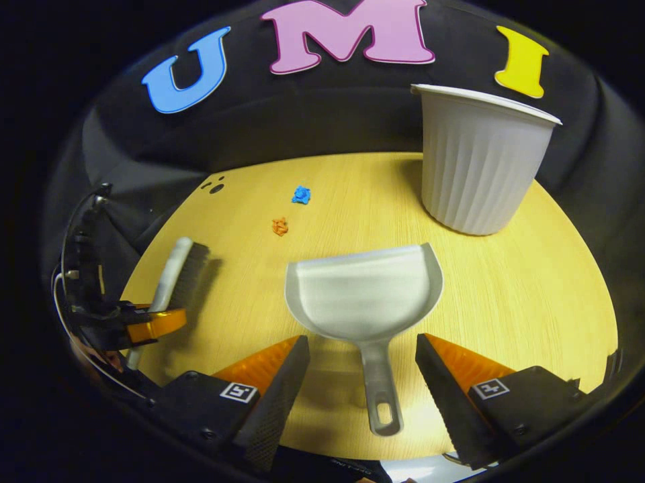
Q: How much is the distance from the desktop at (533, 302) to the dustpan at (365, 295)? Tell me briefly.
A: They're about 253 mm apart.
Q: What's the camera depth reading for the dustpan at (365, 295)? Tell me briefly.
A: Looks like 260 mm.
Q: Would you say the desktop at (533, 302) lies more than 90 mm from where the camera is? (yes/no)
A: yes
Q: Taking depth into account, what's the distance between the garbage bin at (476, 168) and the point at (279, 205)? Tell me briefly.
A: About 385 mm apart.
